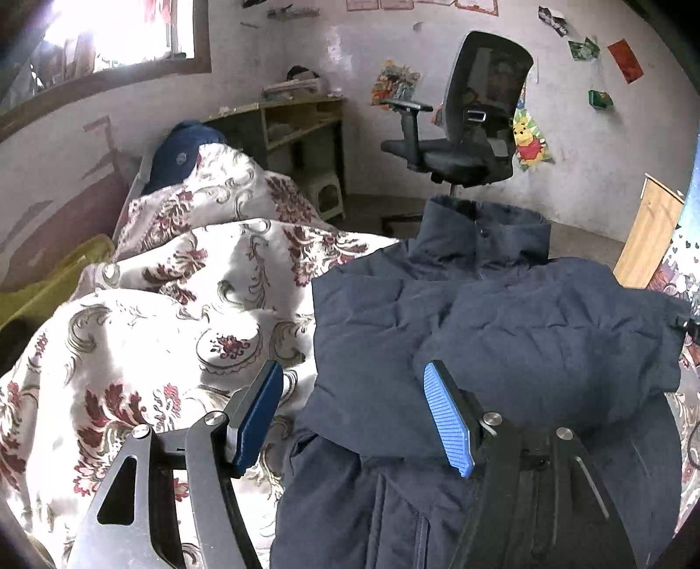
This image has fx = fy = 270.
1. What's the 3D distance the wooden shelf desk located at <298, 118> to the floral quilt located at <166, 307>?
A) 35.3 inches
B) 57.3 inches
A
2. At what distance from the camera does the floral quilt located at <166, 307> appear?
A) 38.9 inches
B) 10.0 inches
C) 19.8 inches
B
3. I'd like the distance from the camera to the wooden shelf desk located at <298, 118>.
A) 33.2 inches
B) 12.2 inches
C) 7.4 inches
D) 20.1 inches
A
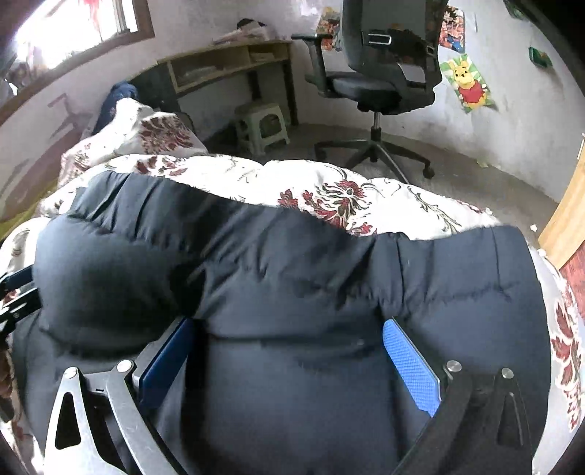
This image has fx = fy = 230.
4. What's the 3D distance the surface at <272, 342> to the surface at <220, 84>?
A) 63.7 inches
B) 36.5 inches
A
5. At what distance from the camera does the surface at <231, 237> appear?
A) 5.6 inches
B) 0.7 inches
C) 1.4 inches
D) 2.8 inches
A
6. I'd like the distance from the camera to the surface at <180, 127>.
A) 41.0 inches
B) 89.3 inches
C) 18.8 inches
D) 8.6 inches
C
